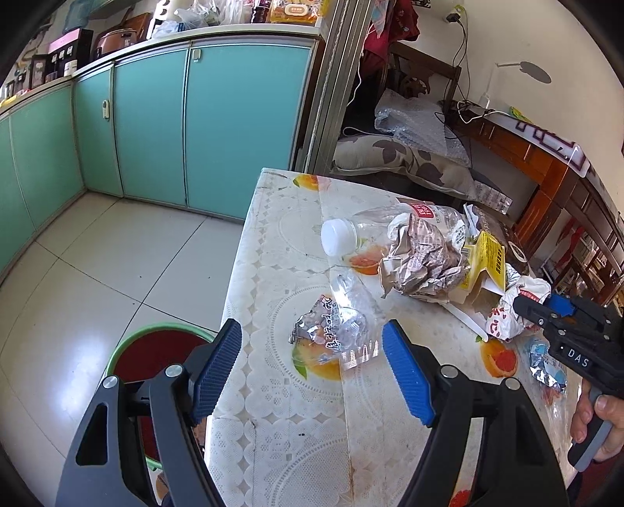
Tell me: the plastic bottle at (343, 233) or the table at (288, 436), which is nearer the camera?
the table
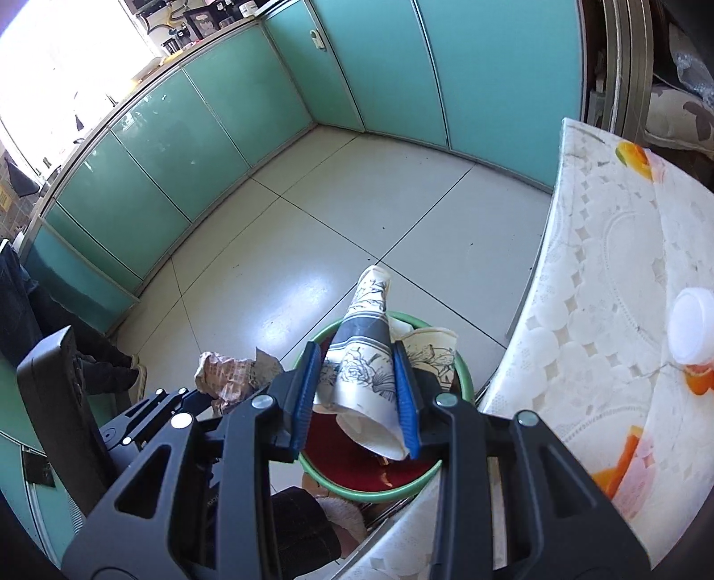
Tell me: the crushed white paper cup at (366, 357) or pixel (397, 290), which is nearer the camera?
the crushed white paper cup at (366, 357)
